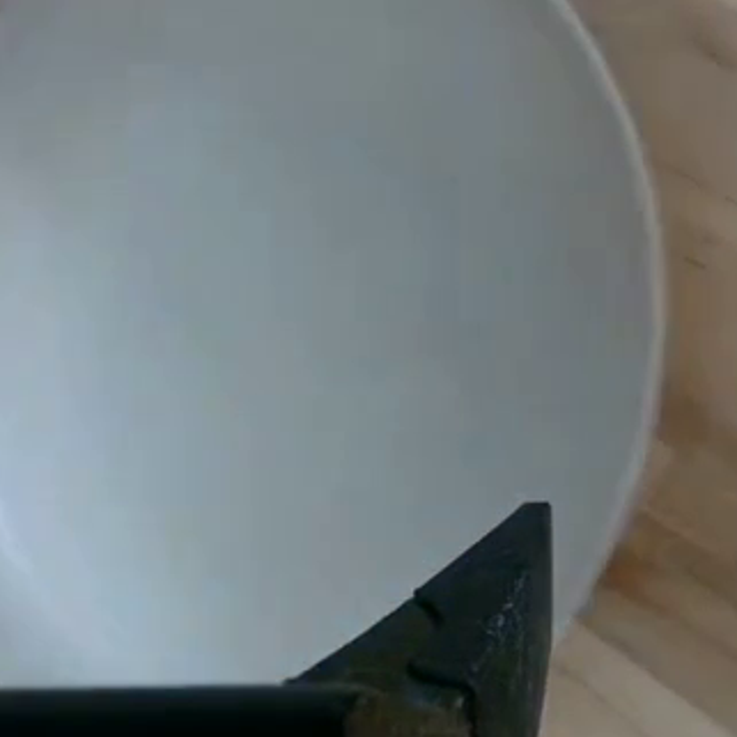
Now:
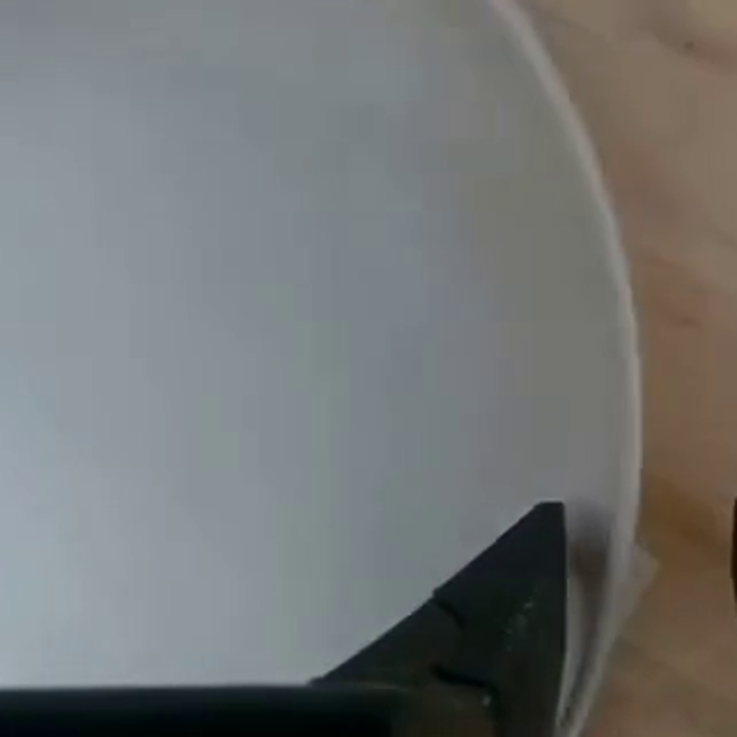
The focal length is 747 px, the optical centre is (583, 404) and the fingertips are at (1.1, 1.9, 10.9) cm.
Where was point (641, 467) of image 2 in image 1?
[664, 381]
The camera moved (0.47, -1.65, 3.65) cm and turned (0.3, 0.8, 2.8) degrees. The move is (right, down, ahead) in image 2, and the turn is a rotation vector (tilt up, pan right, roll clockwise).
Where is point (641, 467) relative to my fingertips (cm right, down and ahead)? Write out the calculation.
Match in image 1: (664, 381)
Lens distortion: small
Without the rotation = (664, 381) rotated by (-0.3, -0.8, -2.8) degrees = (652, 381)
Parallax in y = 381 - 467 = -86 px
Pixels from centre = 381 - 404 = -23 px
Depth = (focal length * move down - pixels from centre * move ahead) / parallax = (747 * (-1.65) - (-23) * 3.65) / (-86) = (-1232.55 - (-83.95)) / (-86) = -1148.6 / (-86) = 13.4 cm
Right of the camera = (x - centre x) * depth / focal length = (641 - 583) * 13.4 / 747 = 1.0 cm
Down from the camera = (y - centre y) * depth / focal length = (467 - 404) * 13.4 / 747 = 1.1 cm
From the fingertips = (right, down, depth) - fingertips = (1.0, 1.1, 13.4) - (1.1, 1.9, 10.9) = (-0.1, -0.8, 2.5) cm
Between the fingers? no
